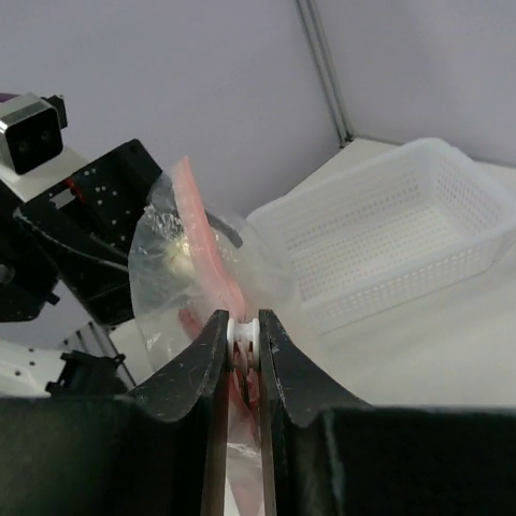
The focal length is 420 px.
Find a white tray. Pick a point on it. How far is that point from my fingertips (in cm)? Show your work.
Where the fingertips would meet: pixel (245, 318), depth ~ 14.9 cm
White tray: pixel (414, 220), depth ~ 70.0 cm
Forward = object depth - fingertip depth = 70.0 - 14.9 = 55.1 cm
Right of the fingertips ~ 26.8 cm
Down from the fingertips ~ -8.8 cm
Total distance = sqrt(forward**2 + right**2 + down**2) = sqrt(55.1**2 + 26.8**2 + (-8.8)**2) = 61.9 cm
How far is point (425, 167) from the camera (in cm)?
69.3
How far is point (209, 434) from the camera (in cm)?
7.1
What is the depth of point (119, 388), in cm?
60.2
